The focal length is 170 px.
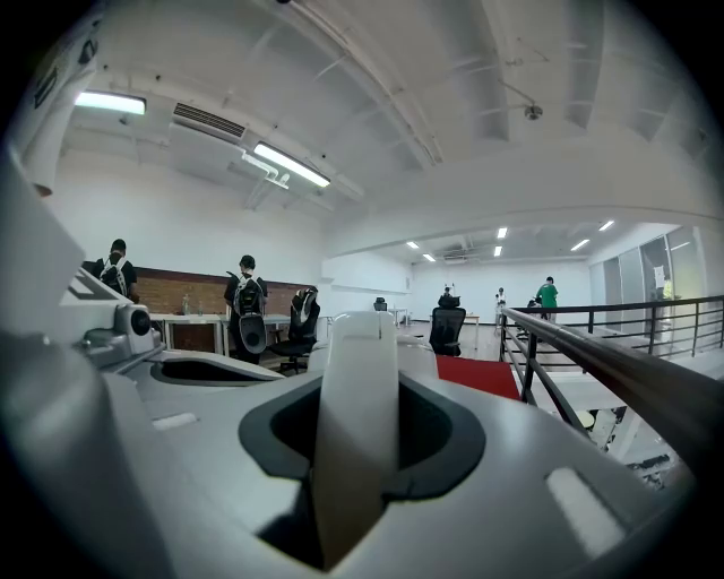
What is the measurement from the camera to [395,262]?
219.72 inches

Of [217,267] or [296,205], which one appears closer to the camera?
[217,267]

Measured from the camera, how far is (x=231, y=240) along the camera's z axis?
7.540ft

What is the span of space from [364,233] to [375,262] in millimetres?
2105

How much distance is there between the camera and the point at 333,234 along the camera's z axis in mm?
3496

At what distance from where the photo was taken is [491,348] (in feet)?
9.462

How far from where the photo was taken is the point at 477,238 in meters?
4.264

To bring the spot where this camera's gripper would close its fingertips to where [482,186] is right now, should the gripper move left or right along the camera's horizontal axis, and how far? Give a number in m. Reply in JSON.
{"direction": "right", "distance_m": 1.543}

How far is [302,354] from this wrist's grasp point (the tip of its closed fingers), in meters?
1.973

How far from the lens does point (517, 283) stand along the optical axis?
13.142 feet

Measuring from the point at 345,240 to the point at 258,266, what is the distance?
1695 millimetres

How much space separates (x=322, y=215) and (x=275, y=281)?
1773mm

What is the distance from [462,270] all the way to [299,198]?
5007mm

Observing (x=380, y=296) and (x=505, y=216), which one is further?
(x=380, y=296)

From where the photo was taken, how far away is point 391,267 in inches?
217.23

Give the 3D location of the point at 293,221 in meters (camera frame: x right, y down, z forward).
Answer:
(-1.455, -1.379, 3.176)

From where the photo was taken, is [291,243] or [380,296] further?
[380,296]

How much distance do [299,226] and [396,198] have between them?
202.4 centimetres

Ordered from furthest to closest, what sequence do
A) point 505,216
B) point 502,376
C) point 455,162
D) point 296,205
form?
point 296,205 > point 455,162 > point 505,216 > point 502,376

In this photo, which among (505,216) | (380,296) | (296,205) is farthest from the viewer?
(380,296)

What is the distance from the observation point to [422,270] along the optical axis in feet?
17.809

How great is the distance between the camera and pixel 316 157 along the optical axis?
6.699 feet

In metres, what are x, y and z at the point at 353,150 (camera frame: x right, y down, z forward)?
(-0.164, -1.967, 2.030)

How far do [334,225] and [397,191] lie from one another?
5.048 ft

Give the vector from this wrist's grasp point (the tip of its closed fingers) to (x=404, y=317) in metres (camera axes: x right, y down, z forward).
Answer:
(1.334, 0.912, 5.469)

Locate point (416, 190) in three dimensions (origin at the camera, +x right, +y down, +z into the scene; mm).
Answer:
(796, -1508, 2335)

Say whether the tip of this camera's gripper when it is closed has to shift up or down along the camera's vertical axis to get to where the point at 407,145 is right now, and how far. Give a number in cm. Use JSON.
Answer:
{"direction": "up", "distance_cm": 197.2}
